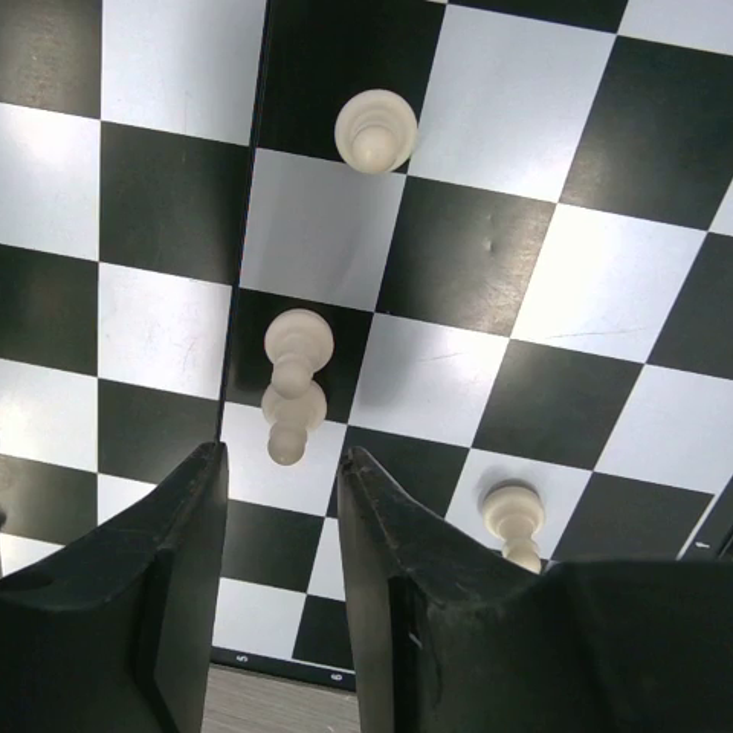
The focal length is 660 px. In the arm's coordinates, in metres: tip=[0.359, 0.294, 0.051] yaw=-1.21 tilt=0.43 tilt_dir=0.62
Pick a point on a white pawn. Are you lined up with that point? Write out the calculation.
White pawn: at (293, 382)
Where the gripper would land: (277, 454)
Gap right in the picture ≈ 0.002 m
Gap up in the picture ≈ 0.014 m
Picture right, in the arm's axes = (cos(yaw), sin(yaw)) = (cos(-1.21), sin(-1.21)) = (0.353, -0.936)
Picture up, in the arm's axes = (-sin(yaw), cos(yaw)) = (0.936, 0.353)
Move = gap right × picture right + gap up × picture up = 0.002 × (0.353, -0.936) + 0.014 × (0.936, 0.353) = (0.014, 0.003) m
Target = tip + move = (0.359, 0.294) + (0.014, 0.003) = (0.373, 0.297) m
Distance to move = √(0.014² + 0.003²) = 0.014 m
Lined up (within 0.02 m)? 0.014 < 0.02, so yes
